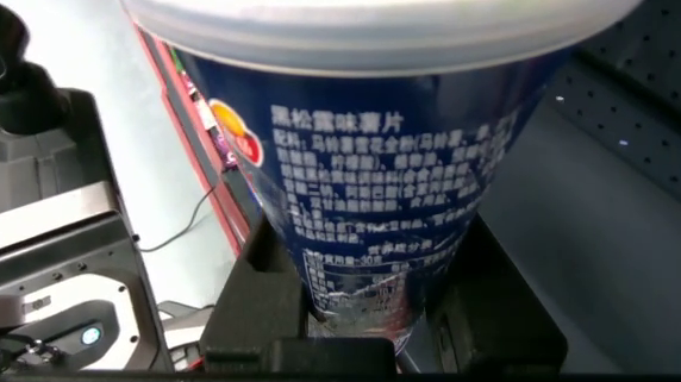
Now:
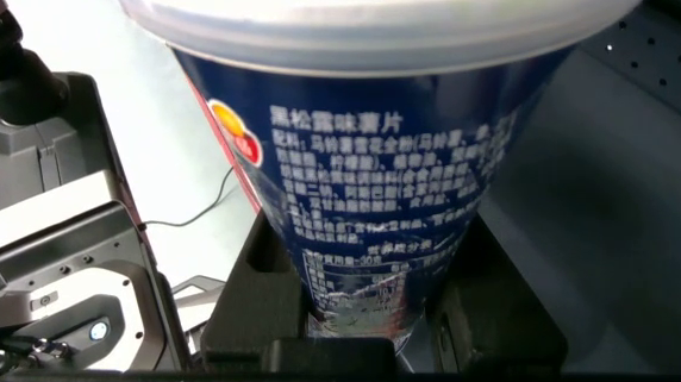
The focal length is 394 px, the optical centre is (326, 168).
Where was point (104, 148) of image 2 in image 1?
[102, 161]
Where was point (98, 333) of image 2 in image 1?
[90, 338]
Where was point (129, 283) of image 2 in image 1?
[124, 289]
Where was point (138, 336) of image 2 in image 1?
[133, 340]
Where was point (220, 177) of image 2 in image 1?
[193, 204]
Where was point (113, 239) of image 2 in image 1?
[107, 248]
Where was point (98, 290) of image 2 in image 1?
[93, 296]
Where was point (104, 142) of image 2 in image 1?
[102, 155]
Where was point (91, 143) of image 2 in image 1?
[89, 156]
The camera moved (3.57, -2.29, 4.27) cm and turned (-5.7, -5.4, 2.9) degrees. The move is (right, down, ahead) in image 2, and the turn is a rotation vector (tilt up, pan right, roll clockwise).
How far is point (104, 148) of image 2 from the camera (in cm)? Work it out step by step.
Same point in image 1: (102, 161)
Lens distortion: small
With the camera's turn undone = (102, 161) rotated by (5.7, 5.4, -2.9) degrees = (147, 133)
Parallax in x = 147 − 104 = 43 px
Pixels from centre = 147 − 326 = -179 px
Depth = (focal length × move right − pixels from centre × move ahead) ÷ parallax = (394 × 3.57 − (-179) × 4.27) ÷ 43 = (1406.58 − (-764.33)) ÷ 43 = 2170.91 ÷ 43 = 50.5 cm
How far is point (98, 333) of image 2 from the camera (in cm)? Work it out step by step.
Same point in image 1: (90, 338)
Lens distortion: small
With the camera's turn undone = (90, 338) rotated by (5.7, 5.4, -2.9) degrees = (152, 296)
Parallax in x = 152 − 98 = 54 px
Pixels from centre = 152 − 326 = -174 px
Depth = (focal length × move right − pixels from centre × move ahead) ÷ parallax = (394 × 3.57 − (-174) × 4.27) ÷ 54 = (1406.58 − (-742.98)) ÷ 54 = 2149.56 ÷ 54 = 39.8 cm
